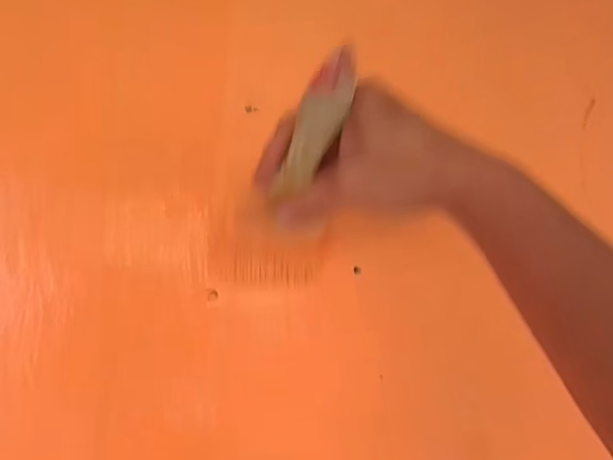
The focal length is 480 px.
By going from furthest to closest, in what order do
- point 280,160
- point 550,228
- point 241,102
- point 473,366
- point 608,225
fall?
point 608,225, point 473,366, point 241,102, point 280,160, point 550,228

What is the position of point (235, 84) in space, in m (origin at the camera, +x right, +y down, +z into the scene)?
(-0.055, -0.112, 0.366)

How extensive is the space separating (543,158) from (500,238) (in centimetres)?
30.5

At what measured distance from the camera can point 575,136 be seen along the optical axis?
0.491 metres

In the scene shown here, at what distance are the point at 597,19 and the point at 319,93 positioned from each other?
1.420 ft

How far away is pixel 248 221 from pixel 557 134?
362 millimetres

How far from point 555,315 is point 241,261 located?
0.196 metres

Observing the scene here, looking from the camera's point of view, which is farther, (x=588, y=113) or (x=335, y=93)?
(x=588, y=113)

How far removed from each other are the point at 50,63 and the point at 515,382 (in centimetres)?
43.1

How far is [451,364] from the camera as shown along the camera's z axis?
413 millimetres

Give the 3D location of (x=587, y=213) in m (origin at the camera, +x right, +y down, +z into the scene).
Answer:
(0.274, -0.016, 0.484)

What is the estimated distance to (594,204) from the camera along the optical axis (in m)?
0.482

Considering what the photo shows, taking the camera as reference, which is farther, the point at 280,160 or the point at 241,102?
the point at 241,102

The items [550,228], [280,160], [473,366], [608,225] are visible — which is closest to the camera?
[550,228]

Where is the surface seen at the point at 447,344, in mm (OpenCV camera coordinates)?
(118, 96, 412)

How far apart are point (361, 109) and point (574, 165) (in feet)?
1.064

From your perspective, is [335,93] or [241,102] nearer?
[335,93]

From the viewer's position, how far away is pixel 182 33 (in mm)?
363

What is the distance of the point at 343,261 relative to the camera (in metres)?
0.380

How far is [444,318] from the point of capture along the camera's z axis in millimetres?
409

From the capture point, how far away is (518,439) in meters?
0.410

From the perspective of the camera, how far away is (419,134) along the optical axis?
0.252 meters

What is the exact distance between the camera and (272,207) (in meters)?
0.301
